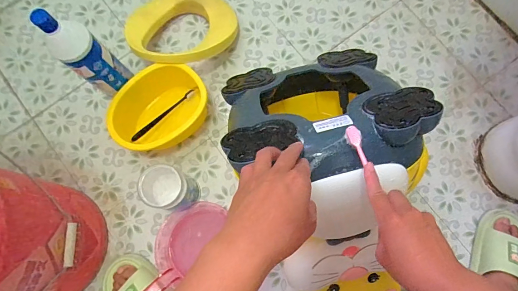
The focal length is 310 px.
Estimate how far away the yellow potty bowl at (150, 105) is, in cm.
67.8
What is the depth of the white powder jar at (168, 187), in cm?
63.8
